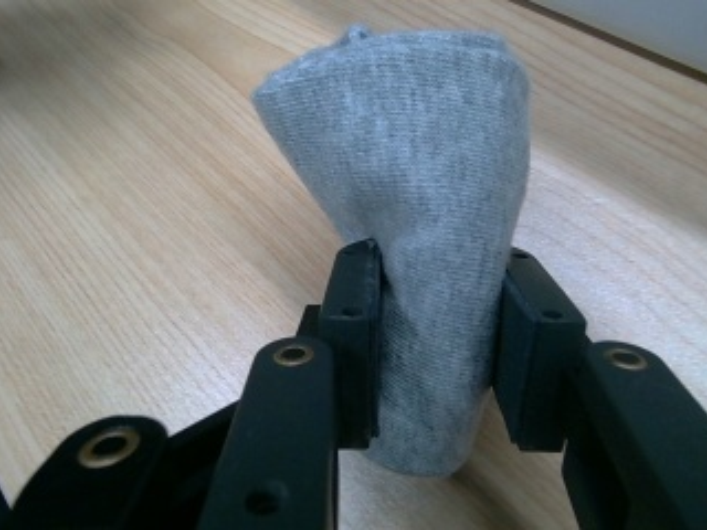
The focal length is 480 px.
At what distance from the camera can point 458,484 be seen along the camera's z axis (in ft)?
0.33

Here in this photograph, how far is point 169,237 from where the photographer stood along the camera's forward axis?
155mm

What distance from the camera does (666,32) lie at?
123mm

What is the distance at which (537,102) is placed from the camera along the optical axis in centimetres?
14.0

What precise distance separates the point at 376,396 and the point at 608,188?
8.8 cm

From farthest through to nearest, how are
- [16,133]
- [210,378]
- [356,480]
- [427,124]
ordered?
[16,133], [210,378], [356,480], [427,124]

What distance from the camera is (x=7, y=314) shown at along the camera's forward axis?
0.516 feet

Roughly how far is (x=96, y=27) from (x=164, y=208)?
0.11m

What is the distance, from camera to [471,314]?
82 mm

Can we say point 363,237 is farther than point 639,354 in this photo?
Yes

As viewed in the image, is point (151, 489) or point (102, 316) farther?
point (102, 316)

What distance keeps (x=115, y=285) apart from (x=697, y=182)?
0.17 m

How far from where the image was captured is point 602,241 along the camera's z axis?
0.12 meters

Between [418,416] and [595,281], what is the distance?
6.0 cm

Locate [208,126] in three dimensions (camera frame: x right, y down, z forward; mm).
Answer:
(-50, -48, 171)

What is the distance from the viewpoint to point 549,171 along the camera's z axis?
0.13m

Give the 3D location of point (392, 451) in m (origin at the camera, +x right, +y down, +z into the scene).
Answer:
(0.007, 0.034, 0.088)

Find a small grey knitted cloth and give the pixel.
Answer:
(412, 166)
